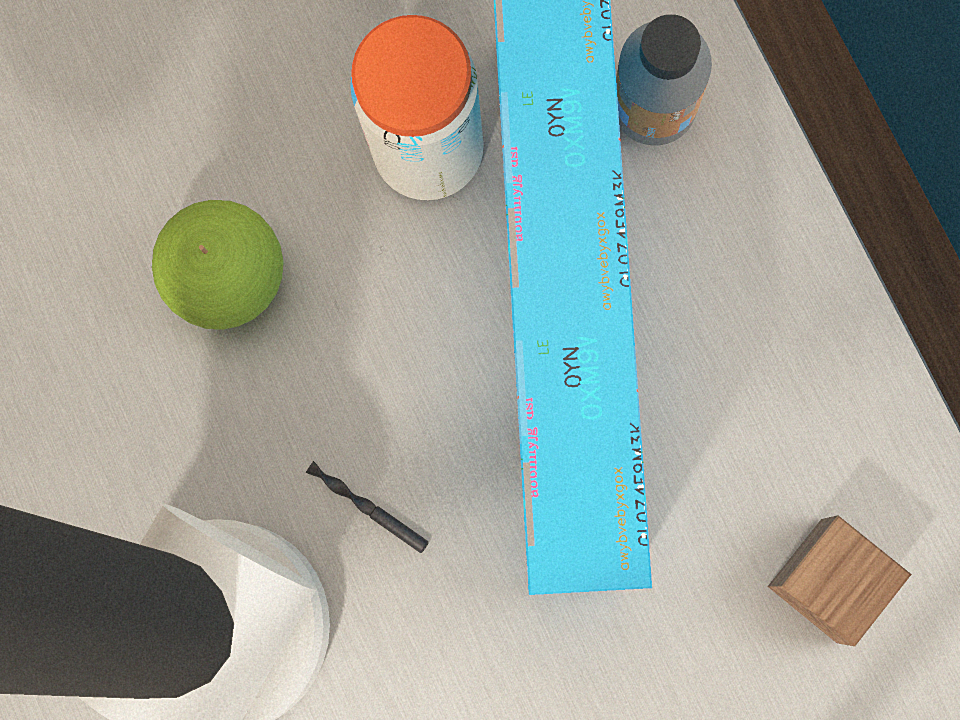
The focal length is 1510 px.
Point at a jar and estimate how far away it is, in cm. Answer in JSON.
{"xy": [418, 106], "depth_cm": 72.8}
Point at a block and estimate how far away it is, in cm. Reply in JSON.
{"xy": [839, 580], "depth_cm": 77.2}
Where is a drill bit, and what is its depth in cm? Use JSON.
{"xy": [371, 510], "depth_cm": 82.6}
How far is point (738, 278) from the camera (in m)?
0.84
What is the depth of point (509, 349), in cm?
84.2
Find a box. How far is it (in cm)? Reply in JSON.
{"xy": [571, 298], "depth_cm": 66.3}
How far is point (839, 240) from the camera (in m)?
0.85
